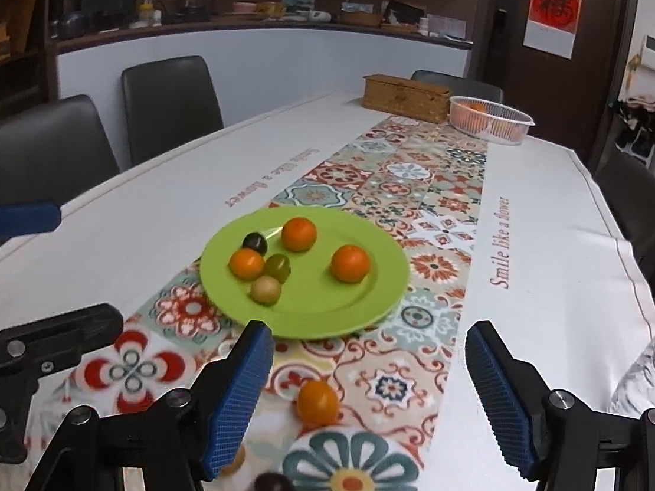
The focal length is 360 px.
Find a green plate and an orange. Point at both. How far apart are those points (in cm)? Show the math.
Green plate: at (316, 307), depth ≈ 33.8 cm
Orange: at (349, 262), depth ≈ 36.2 cm
Gap across the image ≈ 5.1 cm
Depth gap = 36.2 − 33.8 = 2.4 cm
Distance = √(gap across the image² + depth gap²) = √(5.1² + 2.4²) = 5.6 cm
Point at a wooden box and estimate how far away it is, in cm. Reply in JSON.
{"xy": [401, 97], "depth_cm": 103.1}
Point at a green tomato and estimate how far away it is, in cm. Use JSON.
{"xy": [277, 267], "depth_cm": 34.9}
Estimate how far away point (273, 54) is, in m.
1.603
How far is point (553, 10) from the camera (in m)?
1.813
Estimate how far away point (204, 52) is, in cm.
118.2
